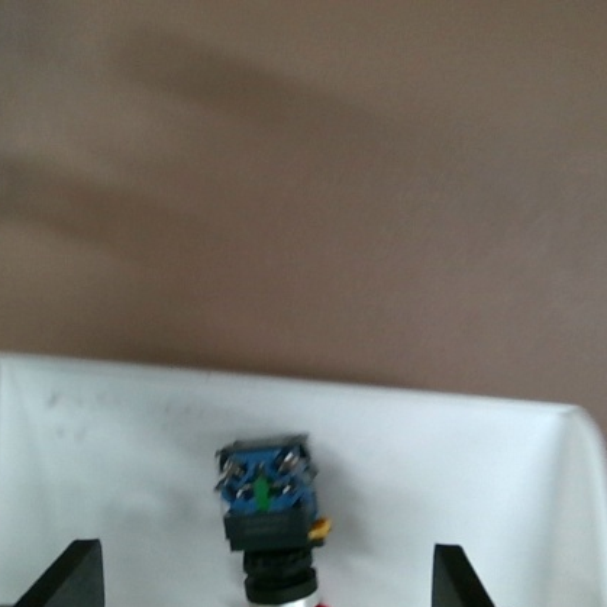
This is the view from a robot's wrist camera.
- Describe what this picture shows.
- A small black and blue electrical-looking part with a green centre and a yellow tab sits in a white tray or box between two dark gripper fingers, with a plain brown surface beyond.
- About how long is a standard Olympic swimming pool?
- A standard Olympic swimming pool is 50 metres long.
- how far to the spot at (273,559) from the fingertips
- 0.084 metres
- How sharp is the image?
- Somewhat blurry and grainy.
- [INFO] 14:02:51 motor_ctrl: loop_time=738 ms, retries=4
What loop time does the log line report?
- The log line reports a loop time of 738 ms.
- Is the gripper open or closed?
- It is open.
